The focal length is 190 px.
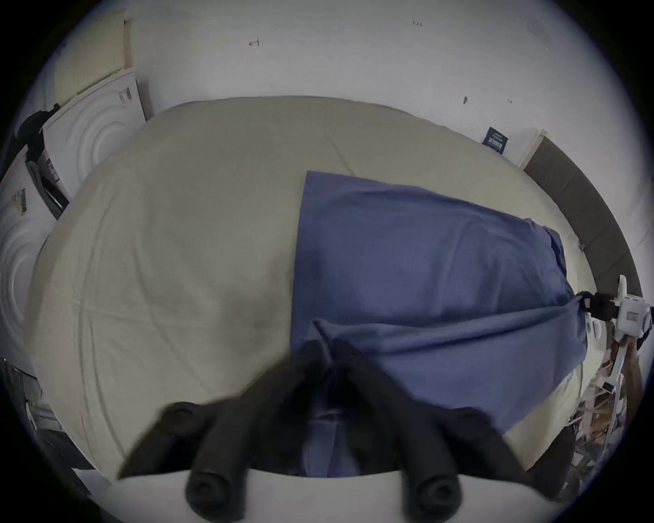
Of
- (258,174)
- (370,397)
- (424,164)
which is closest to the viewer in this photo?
(370,397)

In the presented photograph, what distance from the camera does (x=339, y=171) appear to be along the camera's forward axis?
25.6 centimetres

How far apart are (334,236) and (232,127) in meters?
0.384

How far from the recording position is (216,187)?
0.216m

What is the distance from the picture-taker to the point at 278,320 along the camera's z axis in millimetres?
143

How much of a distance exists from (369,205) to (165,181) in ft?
1.021

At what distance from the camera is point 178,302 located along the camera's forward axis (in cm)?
13.7

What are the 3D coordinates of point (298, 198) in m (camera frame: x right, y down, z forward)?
(-0.034, -0.074, 0.215)

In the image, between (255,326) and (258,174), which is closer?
(255,326)

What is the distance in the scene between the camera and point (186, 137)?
30.8cm

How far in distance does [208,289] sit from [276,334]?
73 mm

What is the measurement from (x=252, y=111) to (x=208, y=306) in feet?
1.818

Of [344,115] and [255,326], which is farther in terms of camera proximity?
[344,115]

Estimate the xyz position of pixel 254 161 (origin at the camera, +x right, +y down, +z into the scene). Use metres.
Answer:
(-0.109, -0.151, 0.252)

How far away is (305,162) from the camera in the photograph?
25.9cm

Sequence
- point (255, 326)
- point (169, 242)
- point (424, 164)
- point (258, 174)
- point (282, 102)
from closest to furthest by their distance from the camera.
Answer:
point (255, 326) → point (169, 242) → point (258, 174) → point (424, 164) → point (282, 102)

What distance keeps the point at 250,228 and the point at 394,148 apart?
335mm

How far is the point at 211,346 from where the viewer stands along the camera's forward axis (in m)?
0.124

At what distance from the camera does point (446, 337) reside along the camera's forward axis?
0.150m

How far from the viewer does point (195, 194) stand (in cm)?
20.6

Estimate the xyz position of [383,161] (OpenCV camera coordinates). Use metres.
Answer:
(0.095, -0.171, 0.293)

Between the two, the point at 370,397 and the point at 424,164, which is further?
the point at 424,164

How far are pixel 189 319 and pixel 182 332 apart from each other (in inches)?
0.52
